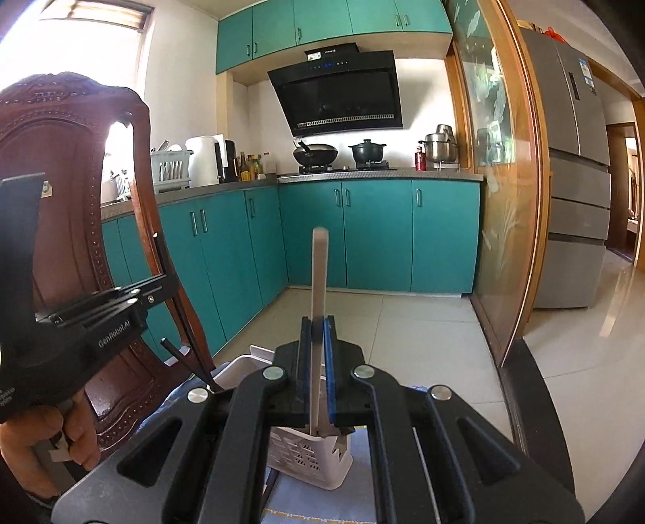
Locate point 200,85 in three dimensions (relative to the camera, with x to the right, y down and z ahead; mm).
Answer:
(-894, -1323, 1351)

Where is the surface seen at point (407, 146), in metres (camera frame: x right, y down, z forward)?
(0.674, -0.889, 1.679)

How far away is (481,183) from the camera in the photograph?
1.207m

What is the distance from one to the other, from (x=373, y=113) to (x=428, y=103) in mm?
477

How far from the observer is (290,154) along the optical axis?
196.6 centimetres

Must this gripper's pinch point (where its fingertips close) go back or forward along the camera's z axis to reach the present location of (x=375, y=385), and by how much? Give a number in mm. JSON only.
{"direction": "back", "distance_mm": 57}

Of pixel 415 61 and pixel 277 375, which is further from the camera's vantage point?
pixel 415 61

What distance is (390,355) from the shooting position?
3.443ft

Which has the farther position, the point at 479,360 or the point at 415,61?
the point at 415,61

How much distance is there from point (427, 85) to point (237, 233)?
1817 mm

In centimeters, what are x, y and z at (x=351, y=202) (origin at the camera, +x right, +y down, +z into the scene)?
(19.2, -36.0, 146.5)

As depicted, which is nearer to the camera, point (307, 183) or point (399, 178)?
point (399, 178)

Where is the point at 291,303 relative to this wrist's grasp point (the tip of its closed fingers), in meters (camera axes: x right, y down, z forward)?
(-0.181, 0.234, 1.457)

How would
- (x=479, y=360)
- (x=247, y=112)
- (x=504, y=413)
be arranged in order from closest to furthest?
1. (x=504, y=413)
2. (x=479, y=360)
3. (x=247, y=112)

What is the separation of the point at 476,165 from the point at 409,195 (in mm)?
564

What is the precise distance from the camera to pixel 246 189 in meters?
1.256

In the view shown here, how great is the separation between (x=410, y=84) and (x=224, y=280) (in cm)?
195.3

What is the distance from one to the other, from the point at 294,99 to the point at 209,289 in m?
1.496

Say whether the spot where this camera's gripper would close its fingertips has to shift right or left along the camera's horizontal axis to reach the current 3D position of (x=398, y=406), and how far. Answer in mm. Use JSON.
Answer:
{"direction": "right", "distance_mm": 22}

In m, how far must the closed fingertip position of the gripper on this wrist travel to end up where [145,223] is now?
0.352

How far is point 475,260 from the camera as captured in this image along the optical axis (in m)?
1.323

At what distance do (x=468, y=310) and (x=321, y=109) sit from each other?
1739mm

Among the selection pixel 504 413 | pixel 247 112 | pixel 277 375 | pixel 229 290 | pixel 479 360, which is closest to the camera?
pixel 277 375

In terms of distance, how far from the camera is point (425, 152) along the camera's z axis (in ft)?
5.238

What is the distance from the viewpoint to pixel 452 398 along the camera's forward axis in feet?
0.204

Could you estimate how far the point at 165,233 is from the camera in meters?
0.786

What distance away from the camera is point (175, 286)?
0.173 meters
